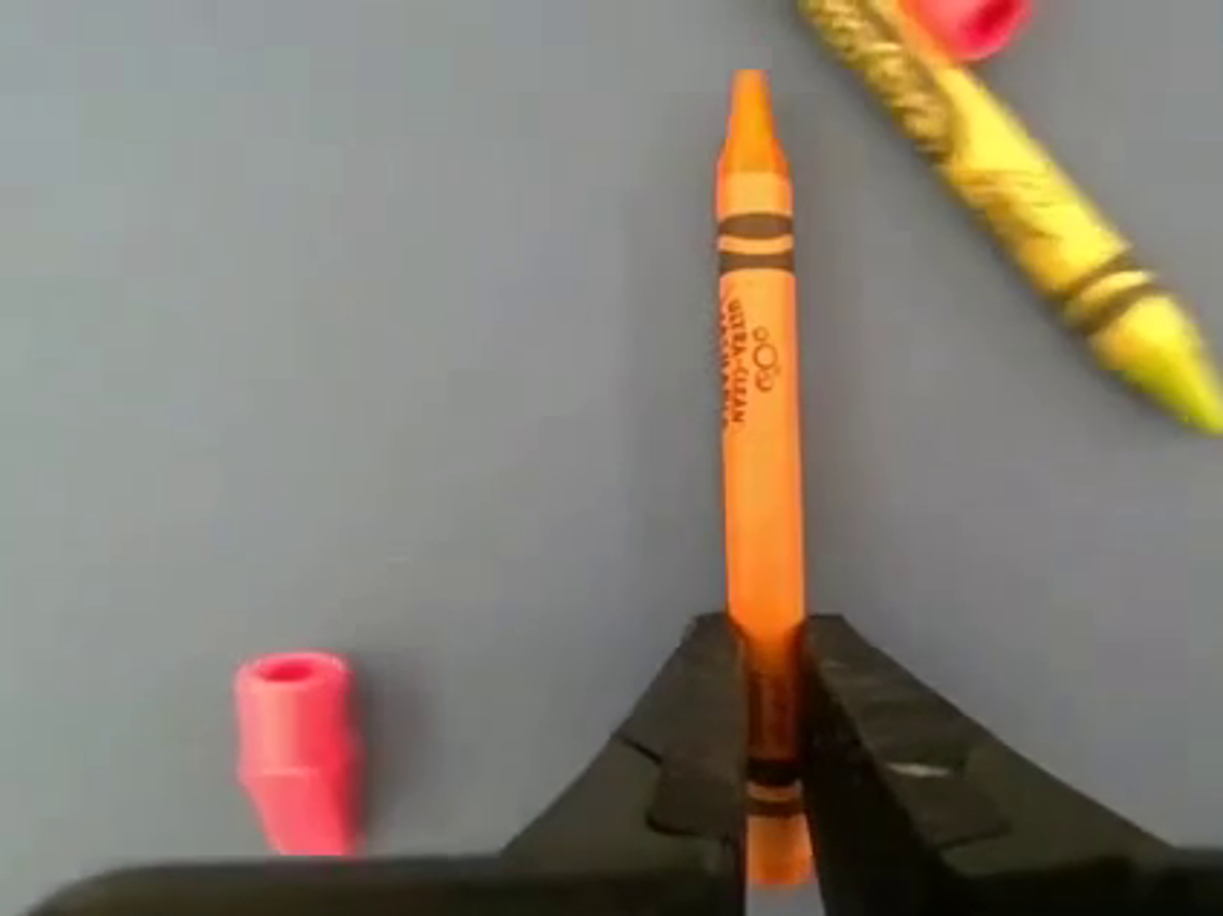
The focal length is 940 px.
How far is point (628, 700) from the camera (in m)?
0.11
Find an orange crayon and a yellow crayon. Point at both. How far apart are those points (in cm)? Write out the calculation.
Orange crayon: pixel (758, 359), depth ≈ 9.9 cm
Yellow crayon: pixel (958, 125), depth ≈ 9.6 cm
Difference in the image plane ≈ 3.1 cm
Depth difference = 9.9 − 9.6 = 0.3 cm
Distance = √(difference in the image plane² + depth difference²) = √(3.1² + 0.3²) = 3.1 cm
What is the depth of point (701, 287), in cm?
10.6
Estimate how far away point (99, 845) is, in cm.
11.2
